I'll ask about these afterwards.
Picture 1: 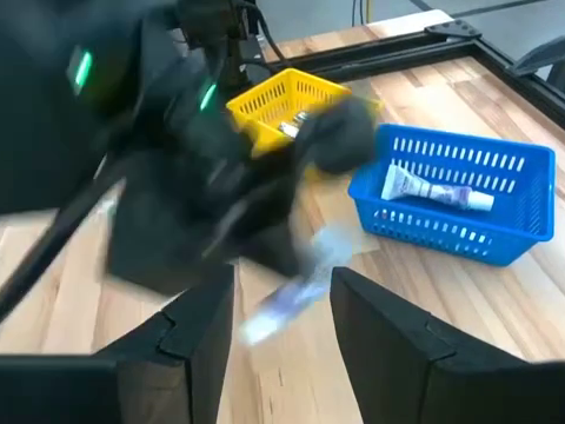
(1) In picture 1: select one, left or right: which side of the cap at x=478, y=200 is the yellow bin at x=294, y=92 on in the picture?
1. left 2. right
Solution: 1
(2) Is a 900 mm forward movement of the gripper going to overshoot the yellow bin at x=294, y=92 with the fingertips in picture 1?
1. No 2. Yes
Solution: 2
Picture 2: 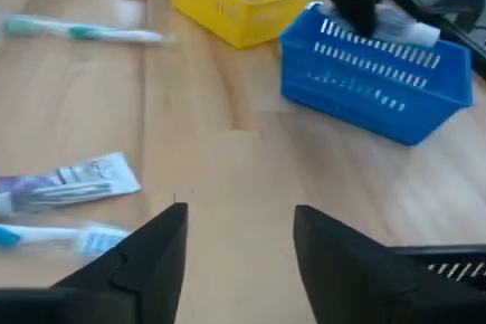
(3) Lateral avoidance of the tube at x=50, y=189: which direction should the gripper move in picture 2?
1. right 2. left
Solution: 1
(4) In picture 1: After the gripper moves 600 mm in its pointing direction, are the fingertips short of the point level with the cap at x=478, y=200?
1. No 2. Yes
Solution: 1
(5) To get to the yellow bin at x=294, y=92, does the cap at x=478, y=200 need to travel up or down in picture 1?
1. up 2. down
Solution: 1
